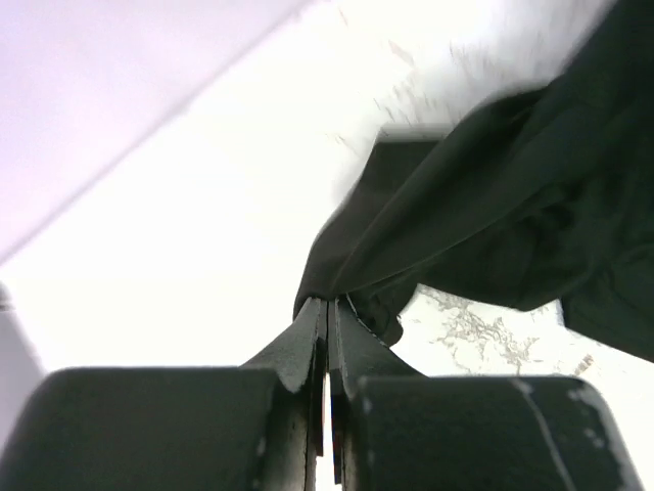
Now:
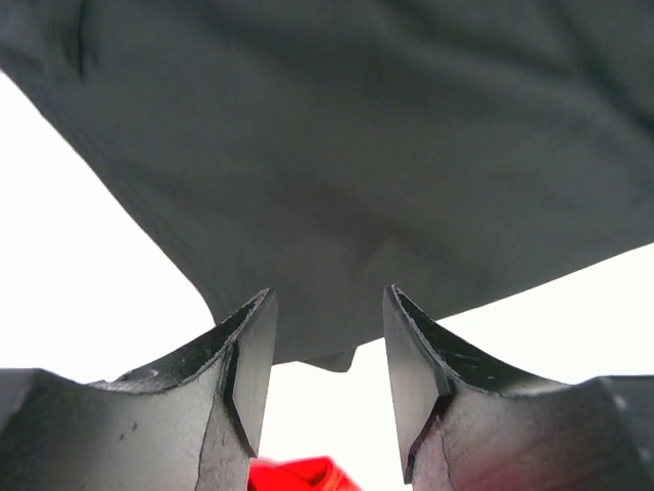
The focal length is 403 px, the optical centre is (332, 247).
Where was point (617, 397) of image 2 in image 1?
on the gripper
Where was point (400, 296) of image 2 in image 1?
on the gripper
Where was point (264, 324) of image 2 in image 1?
on the gripper
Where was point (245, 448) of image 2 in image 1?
on the gripper
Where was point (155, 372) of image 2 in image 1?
on the gripper
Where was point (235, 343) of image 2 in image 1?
on the gripper
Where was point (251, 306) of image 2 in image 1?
on the gripper
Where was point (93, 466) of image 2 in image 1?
on the gripper
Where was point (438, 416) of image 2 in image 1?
on the gripper
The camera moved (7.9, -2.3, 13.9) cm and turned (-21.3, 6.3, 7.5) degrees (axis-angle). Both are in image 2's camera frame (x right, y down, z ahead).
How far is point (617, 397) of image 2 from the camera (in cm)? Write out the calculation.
Match in image 1: it moves with the camera, so can't triangulate
Depth by eye ≈ 3.3 cm
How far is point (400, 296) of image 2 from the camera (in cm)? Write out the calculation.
Match in image 1: it moves with the camera, so can't triangulate
Depth by eye ≈ 13.6 cm
